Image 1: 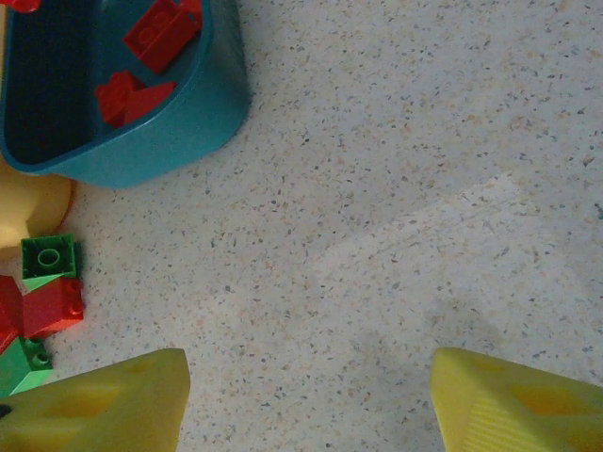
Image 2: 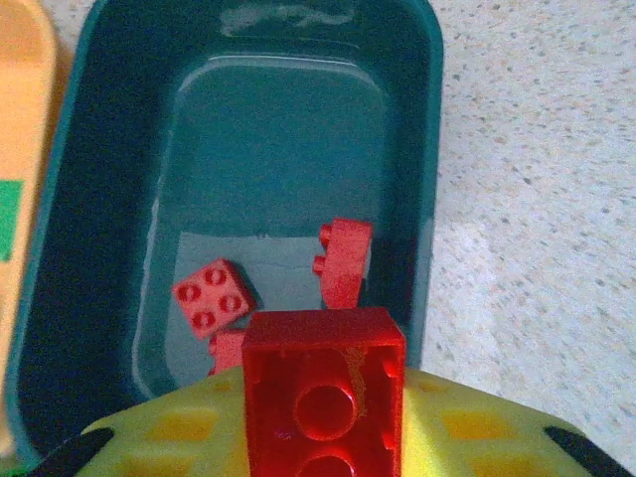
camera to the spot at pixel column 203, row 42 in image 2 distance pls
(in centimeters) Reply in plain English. The depth is 22.0 centimetres.
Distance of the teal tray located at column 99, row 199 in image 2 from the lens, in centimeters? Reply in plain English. Estimated at 19.2 centimetres.
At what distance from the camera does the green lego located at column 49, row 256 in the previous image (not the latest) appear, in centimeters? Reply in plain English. Maybe 26.4 centimetres.
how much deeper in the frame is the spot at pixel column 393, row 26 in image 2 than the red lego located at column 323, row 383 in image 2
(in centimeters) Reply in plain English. 11.3 centimetres.
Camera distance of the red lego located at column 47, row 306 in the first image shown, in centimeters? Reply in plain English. Approximately 25.3 centimetres.
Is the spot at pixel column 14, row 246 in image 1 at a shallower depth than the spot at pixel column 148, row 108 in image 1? No
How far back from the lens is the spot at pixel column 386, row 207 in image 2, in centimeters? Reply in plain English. The spot at pixel column 386, row 207 in image 2 sits about 21.5 centimetres away.
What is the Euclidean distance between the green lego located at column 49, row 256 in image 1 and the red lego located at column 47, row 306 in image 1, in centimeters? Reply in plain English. They're about 3.6 centimetres apart.
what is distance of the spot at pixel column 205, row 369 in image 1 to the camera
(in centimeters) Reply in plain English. Somewhere near 21.4 centimetres.
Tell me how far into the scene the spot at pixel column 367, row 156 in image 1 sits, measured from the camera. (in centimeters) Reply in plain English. 21.0 centimetres or so.
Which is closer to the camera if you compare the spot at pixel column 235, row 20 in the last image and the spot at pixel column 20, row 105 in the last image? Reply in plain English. The spot at pixel column 235, row 20 in the last image is closest.
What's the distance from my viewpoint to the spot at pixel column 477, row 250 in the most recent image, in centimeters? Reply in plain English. Roughly 21.4 centimetres.
